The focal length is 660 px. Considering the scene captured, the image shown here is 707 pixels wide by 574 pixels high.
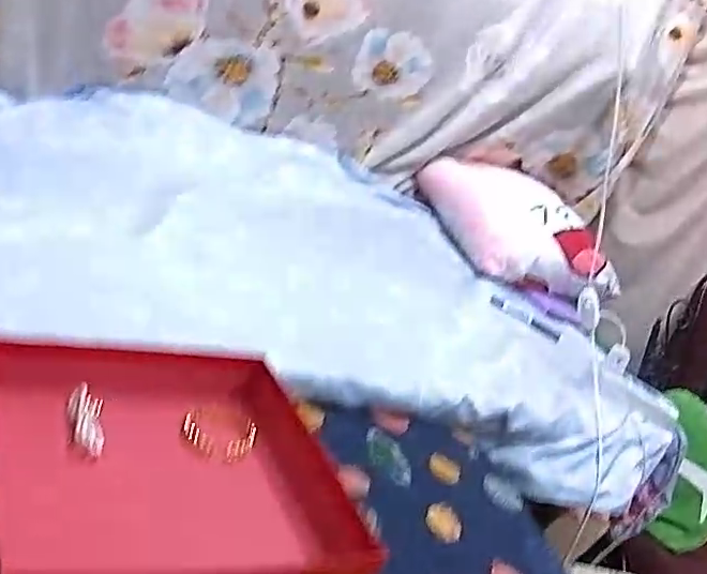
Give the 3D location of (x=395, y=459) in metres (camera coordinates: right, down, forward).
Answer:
(0.042, 0.158, 0.601)

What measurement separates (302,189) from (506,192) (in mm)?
418

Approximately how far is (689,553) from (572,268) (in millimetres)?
707

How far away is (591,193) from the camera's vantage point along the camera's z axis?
150.3 cm

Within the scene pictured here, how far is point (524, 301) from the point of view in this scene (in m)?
1.22

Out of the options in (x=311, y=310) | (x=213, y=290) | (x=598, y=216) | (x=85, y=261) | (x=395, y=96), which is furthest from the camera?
(x=598, y=216)

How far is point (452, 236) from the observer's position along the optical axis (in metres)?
1.34

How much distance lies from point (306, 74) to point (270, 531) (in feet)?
3.42

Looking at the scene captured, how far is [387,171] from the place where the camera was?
1.44m

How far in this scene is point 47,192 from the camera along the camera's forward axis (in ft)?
2.56

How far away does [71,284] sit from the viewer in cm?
58.2

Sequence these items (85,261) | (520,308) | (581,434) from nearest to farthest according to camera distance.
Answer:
1. (85,261)
2. (581,434)
3. (520,308)

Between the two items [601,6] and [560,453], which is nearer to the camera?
[560,453]

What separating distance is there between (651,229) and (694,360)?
1.029 ft

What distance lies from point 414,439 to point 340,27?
896 mm

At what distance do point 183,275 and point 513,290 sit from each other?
737mm

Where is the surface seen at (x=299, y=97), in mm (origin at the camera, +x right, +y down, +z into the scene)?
(-92, -389, 1320)

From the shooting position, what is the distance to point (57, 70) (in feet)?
3.66

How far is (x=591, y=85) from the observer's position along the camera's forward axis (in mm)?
1351

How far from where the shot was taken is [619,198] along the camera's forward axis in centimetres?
148.9

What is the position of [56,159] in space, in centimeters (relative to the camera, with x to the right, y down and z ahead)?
(-42.8, -20.9, 91.1)

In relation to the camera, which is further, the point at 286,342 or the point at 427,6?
the point at 427,6

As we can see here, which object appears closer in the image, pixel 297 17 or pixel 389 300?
pixel 389 300
